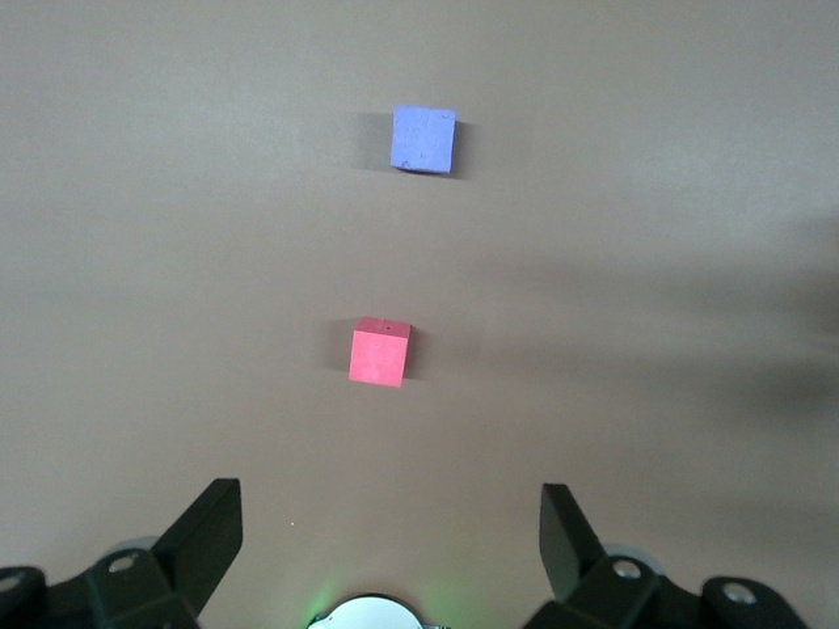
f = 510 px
Compared with the jaws, is the purple-blue cube at pixel column 424, row 130 on the left or the right?

Pretty sure it's right.

In image space from the wrist cam, does the gripper go up or down toward the purple-blue cube at pixel column 424, row 130?

The gripper should go up.

how much to nudge the hand left or right for the red-pink cube at pixel column 380, row 340

My estimate is 3.8 centimetres to the left.

wrist camera vertical offset from the gripper axis to the red-pink cube at pixel column 380, row 340

Estimate: 0.5 centimetres up.

the depth at the purple-blue cube at pixel column 424, row 130?

50.8 centimetres.

Give the depth of the red-pink cube at pixel column 380, row 340 relative to the camera.

About 56.3 centimetres.

